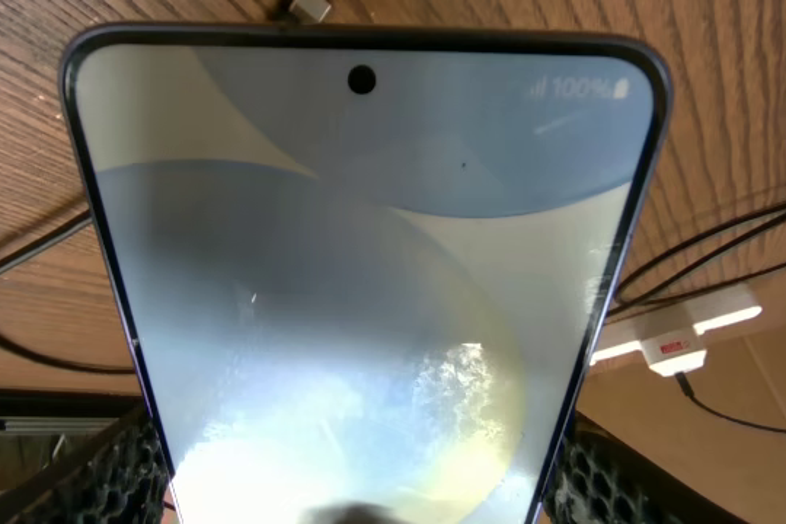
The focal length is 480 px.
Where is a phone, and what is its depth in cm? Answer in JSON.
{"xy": [367, 184], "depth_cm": 6.3}
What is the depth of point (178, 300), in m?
0.072
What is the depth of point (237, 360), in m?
0.077
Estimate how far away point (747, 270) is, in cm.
39.9
